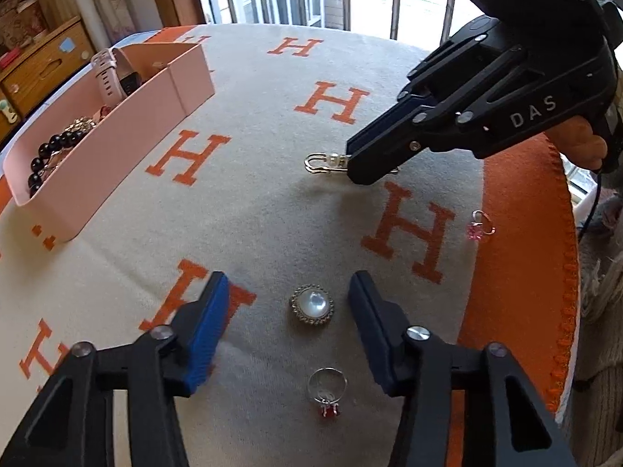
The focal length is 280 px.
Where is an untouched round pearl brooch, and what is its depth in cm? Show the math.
Position in the image: (311, 305)
Edges: (299, 321), (324, 290)
Size in the image = √((324 − 299)² + (321 − 290)²) = 40 px
True size ≈ 1.8 cm
Depth = focal length × true size / size in the image = 280 × 1.8 / 40 = 12.6 cm
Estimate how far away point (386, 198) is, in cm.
15.0
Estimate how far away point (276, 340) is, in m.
0.114
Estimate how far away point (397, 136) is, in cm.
12.2
